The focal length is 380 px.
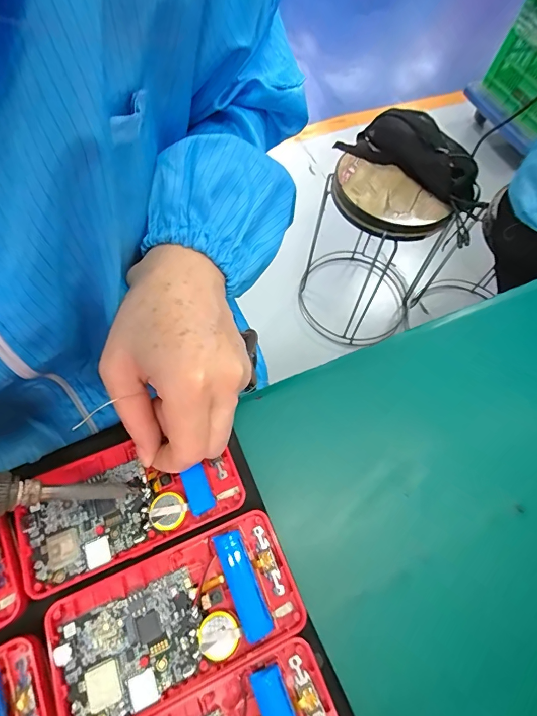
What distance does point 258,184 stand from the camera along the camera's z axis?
0.232 m

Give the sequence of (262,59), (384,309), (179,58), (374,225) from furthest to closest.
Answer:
1. (384,309)
2. (374,225)
3. (262,59)
4. (179,58)

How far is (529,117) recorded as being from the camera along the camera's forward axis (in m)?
1.362

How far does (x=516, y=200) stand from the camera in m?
0.702

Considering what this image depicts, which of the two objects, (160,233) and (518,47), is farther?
(518,47)

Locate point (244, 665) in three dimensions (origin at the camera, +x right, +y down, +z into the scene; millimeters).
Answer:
(-12, 148, 180)

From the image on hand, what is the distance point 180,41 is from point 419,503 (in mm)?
721

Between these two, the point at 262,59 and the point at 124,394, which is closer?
the point at 124,394

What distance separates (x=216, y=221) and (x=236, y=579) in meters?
0.198

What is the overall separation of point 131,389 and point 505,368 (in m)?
0.604

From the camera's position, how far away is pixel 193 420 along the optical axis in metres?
0.182

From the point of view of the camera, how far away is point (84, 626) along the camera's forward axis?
18.8cm

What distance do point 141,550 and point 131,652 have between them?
0.145 feet

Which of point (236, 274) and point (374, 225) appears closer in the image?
point (236, 274)

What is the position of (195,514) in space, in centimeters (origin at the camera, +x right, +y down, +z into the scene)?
(-4.1, 8.8, 21.2)

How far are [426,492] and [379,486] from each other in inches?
3.30

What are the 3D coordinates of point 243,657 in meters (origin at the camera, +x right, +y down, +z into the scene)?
(-0.012, 0.145, 0.182)

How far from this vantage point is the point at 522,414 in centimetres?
60.3

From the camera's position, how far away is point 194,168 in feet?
0.700

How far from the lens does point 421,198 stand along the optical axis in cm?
80.8

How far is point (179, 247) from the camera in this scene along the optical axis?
8.42 inches

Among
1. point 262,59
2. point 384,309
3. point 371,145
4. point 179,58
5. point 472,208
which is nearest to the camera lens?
point 179,58

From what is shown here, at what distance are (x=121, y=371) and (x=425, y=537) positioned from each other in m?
0.654
